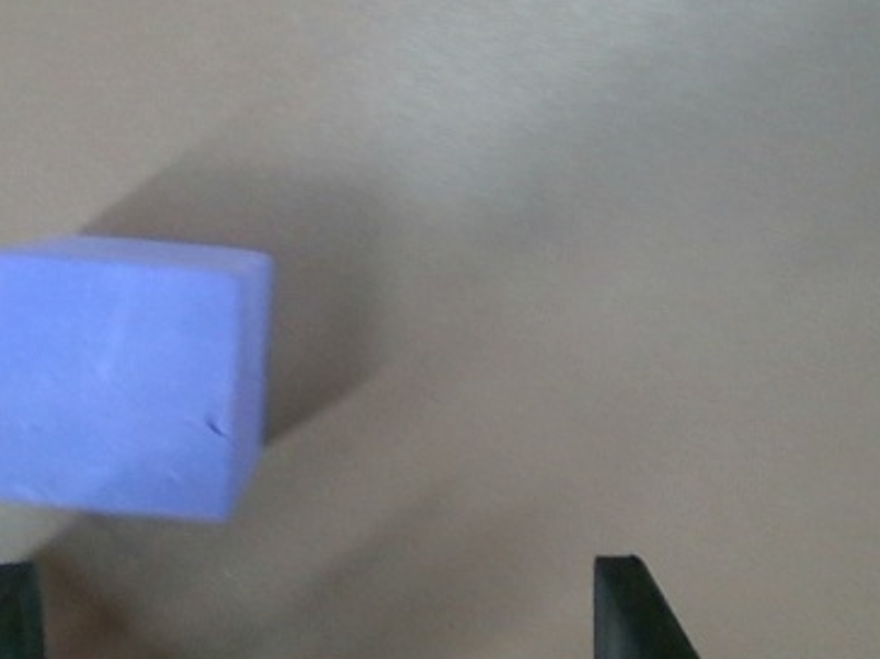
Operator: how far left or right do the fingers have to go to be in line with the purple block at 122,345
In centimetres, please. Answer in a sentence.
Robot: The sideways correction needed to align the end effector with the purple block at 122,345 is 4.8 cm left.
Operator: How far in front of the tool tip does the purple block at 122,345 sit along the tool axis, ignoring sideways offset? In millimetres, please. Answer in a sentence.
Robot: Along the tool axis, the purple block at 122,345 sits beyond the tool tip by 51 mm.
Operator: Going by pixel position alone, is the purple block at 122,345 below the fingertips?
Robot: No.
